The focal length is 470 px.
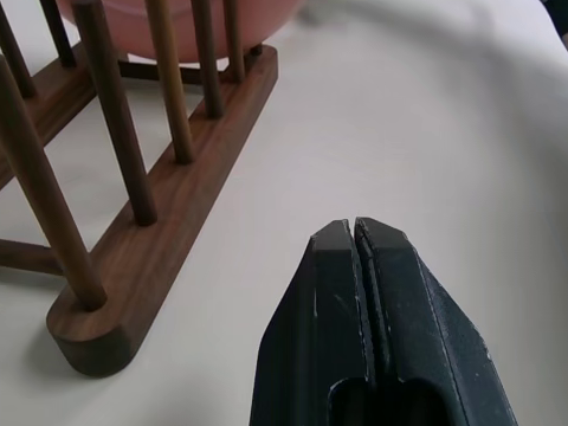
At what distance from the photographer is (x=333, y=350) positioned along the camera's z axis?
6.1 centimetres

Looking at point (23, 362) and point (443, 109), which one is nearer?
point (23, 362)

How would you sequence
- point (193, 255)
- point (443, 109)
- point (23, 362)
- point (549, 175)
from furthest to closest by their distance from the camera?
point (443, 109), point (549, 175), point (193, 255), point (23, 362)

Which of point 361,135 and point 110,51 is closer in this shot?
point 110,51

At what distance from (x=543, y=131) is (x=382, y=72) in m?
0.103

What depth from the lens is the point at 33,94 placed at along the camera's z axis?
0.787ft

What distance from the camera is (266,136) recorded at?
24.4 centimetres

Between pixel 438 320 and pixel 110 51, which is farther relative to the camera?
pixel 110 51

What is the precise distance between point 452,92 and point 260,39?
0.120m

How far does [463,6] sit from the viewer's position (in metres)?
0.394

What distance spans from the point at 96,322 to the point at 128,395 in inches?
0.96

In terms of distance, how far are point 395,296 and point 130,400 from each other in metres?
0.104

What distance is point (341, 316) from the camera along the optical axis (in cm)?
6.5

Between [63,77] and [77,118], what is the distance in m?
0.024

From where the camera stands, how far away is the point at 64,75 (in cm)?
25.7

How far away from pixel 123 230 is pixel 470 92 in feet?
0.719

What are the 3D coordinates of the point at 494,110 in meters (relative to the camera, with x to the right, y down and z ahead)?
(0.122, -0.060, 0.264)

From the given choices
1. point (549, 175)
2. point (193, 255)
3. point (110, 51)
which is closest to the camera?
point (110, 51)

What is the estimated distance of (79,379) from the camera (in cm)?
14.7

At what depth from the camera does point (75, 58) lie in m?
0.266

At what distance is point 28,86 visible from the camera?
0.236 m

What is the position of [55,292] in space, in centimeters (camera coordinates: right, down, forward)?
(-8.1, 2.8, 17.1)

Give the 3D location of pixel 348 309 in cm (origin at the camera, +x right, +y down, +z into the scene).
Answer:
(0.9, 1.4, 6.6)
